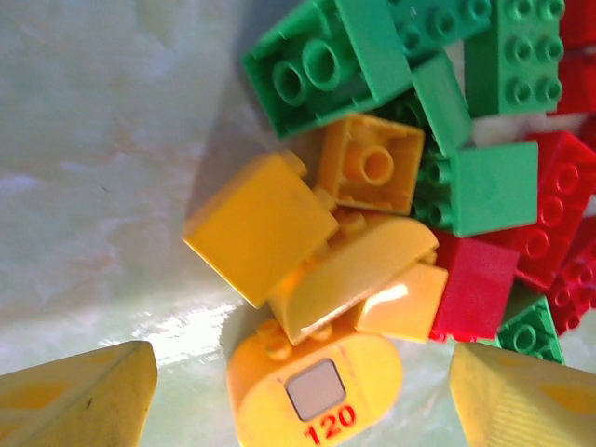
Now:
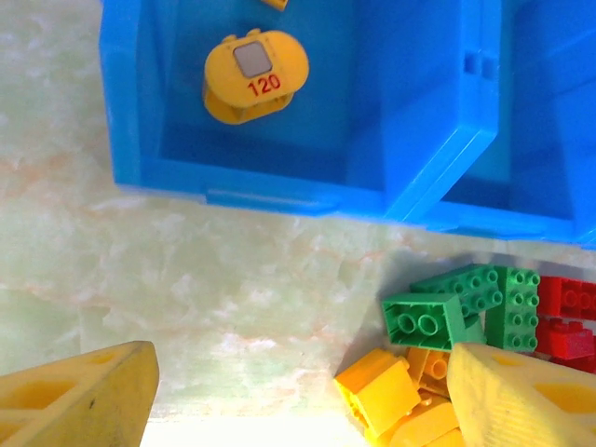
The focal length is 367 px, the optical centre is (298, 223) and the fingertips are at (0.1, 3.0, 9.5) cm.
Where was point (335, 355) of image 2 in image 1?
[175, 183]
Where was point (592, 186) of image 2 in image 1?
out of view
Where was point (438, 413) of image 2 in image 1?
[380, 241]
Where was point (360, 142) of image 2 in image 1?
out of view
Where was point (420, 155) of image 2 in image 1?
out of view
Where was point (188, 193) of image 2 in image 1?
out of view
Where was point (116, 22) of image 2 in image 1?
out of view
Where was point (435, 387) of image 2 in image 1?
[371, 200]
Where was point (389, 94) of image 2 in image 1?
out of view
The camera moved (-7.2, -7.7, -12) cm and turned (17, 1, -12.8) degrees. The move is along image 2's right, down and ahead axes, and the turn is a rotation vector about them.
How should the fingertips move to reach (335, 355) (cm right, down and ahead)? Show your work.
Same point in image 1: (175, 183)
Lens distortion: small
With the camera's turn undone = (175, 183) rotated by (-17, -1, 12.8) degrees = (168, 265)
Shift in x = 168 - 335 = -167 px
Pixels from centre = 168 - 298 = -130 px
Depth = (focal length * move right - pixels from centre * move ahead) / shift = (367 * (-7.2) - (-130) * (-12)) / (-167) = (-2642.4 - 1560) / (-167) = -4202.4 / (-167) = 25.2 cm
Right of the camera = (x - centre x) * depth / focal length = (335 - 298) * 25.2 / 367 = 2.5 cm
Down from the camera = (y - centre y) * depth / focal length = (355 - 223) * 25.2 / 367 = 9.1 cm
Offset = (right, down, depth) - fingertips = (2.5, 9.1, 25.2) - (0.1, 3.0, 9.5) = (2.4, 6.1, 15.7) cm
If I closed now, would that point be between the fingertips? no
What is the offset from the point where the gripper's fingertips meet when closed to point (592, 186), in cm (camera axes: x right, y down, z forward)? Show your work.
Same point in image 1: out of view, so can't triangulate
Depth by eye ≈ 25.0 cm
Right of the camera ≈ 20.3 cm
Down from the camera ≈ -2.5 cm
Offset = (right, down, depth) - fingertips = (20.3, -2.5, 25.0) - (0.1, 3.0, 9.5) = (20.2, -5.5, 15.5) cm
If I closed now, would that point be between the fingertips? no
